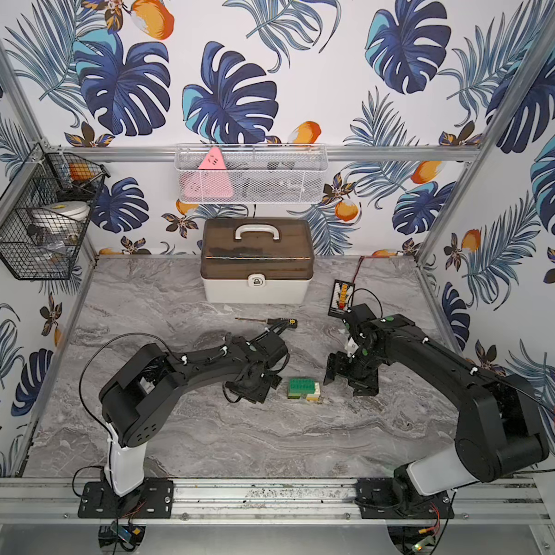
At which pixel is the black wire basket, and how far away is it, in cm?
(39, 230), 95.6 cm
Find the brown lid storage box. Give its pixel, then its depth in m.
(243, 261), 0.945 m
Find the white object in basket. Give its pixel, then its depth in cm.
(69, 212), 81.6 cm
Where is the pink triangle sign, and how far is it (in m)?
(211, 176), 0.946 m
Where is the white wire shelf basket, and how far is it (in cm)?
(254, 174), 95.4 cm
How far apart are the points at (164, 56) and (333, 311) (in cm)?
80.4
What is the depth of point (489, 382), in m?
0.474
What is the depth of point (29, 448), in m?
0.849
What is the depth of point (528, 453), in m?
0.452
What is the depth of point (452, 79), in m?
0.819
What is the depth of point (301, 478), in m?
0.796
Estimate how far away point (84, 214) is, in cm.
84.4
